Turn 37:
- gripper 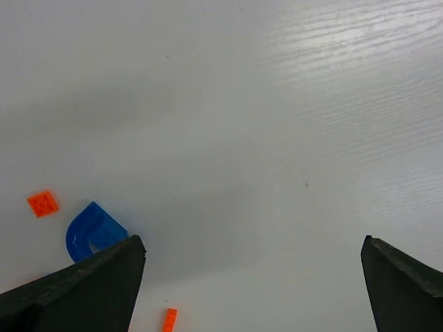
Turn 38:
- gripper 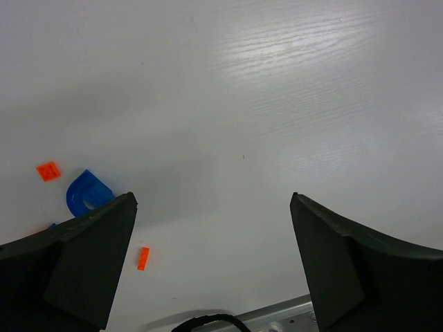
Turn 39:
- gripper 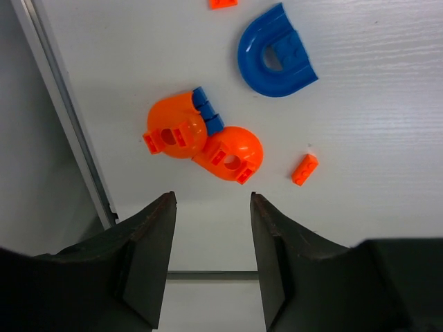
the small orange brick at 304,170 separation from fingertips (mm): 89
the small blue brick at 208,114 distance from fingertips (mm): 67
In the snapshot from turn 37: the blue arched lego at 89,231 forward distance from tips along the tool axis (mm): 76
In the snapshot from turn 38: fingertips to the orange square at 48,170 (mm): 199
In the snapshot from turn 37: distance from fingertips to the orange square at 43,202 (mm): 200
